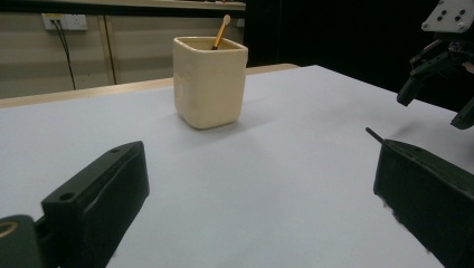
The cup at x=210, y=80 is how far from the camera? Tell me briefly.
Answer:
Estimated at 0.294 m.
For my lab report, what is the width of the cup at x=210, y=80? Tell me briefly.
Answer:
0.097 m
